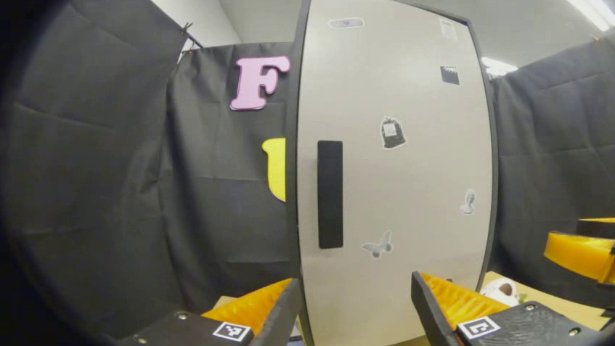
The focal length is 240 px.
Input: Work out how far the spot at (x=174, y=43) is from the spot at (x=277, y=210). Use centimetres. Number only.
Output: 138.3
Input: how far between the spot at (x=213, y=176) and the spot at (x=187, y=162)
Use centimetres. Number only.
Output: 18.6
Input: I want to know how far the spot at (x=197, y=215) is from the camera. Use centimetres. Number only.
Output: 107.5
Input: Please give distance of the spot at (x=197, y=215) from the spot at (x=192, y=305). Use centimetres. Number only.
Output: 65.0
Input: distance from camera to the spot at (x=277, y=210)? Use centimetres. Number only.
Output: 95.1
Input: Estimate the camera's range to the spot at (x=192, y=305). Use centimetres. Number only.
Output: 102.9
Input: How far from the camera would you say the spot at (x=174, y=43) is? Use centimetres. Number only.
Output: 113.6
